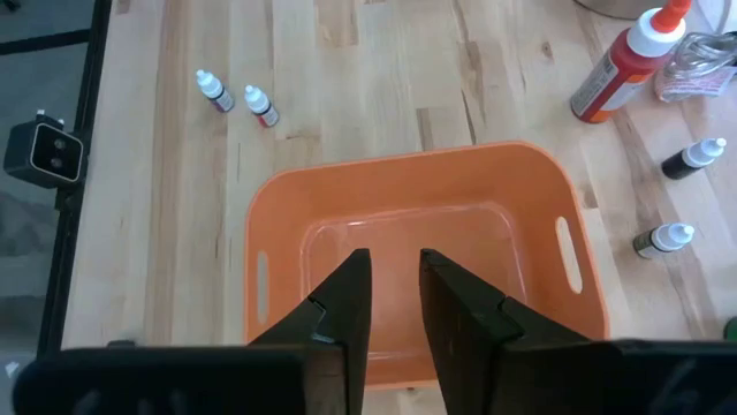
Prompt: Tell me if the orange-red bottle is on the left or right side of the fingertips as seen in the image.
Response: Right.

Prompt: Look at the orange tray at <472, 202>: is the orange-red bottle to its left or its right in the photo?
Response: Right.

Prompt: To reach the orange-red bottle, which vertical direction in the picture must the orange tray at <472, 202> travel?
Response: Up.

